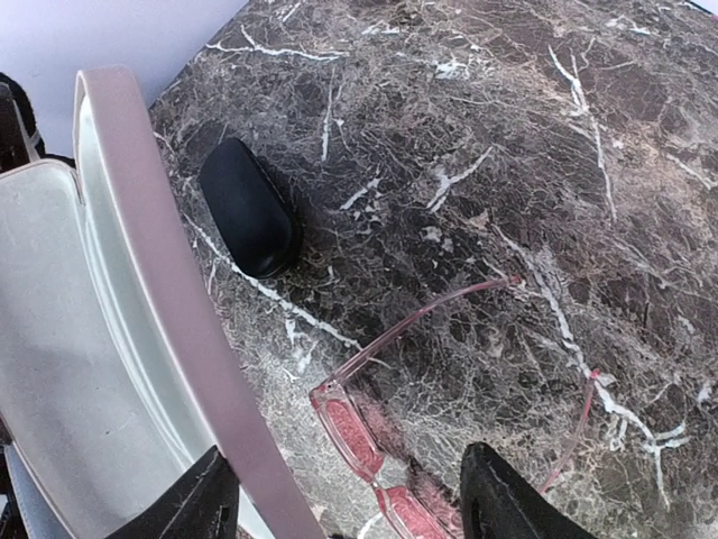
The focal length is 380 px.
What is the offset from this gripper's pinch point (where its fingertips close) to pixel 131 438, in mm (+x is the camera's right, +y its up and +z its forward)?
(-75, -6, 16)

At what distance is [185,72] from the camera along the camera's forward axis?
50.1 cm

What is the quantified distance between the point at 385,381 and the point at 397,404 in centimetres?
1.9

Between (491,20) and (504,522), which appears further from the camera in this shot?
(491,20)

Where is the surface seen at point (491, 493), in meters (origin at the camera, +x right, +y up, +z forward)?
(0.033, -0.051, 0.073)

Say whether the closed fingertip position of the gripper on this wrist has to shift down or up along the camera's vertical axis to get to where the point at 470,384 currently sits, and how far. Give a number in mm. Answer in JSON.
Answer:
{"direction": "down", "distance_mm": 22}

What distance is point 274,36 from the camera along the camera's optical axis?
42.8cm

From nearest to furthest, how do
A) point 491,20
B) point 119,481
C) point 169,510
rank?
point 169,510
point 119,481
point 491,20

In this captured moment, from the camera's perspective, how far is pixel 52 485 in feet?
0.298

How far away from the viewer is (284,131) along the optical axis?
363mm

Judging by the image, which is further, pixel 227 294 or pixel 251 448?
pixel 227 294

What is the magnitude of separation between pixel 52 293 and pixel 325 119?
0.296 meters

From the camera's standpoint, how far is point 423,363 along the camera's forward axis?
249 mm

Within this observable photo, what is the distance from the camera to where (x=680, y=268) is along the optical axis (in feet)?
0.621

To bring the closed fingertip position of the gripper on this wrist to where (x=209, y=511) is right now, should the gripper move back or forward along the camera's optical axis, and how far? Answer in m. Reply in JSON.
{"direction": "back", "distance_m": 0.020}

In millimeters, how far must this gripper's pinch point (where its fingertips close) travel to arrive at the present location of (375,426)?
168

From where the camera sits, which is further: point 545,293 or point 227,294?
point 227,294

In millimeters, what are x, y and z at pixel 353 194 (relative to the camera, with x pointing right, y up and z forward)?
(4, 61, 308)

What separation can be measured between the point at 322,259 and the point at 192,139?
26.3 centimetres

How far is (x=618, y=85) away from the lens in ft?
0.768

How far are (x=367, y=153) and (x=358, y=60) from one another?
12.1 centimetres

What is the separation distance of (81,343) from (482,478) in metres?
0.126

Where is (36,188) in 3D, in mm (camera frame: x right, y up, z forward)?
(-105, 28, 98)

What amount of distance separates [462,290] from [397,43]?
26.0cm

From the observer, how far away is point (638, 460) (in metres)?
0.171

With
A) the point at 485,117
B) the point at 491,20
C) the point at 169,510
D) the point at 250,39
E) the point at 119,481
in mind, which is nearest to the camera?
the point at 169,510

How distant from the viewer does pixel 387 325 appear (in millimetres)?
268
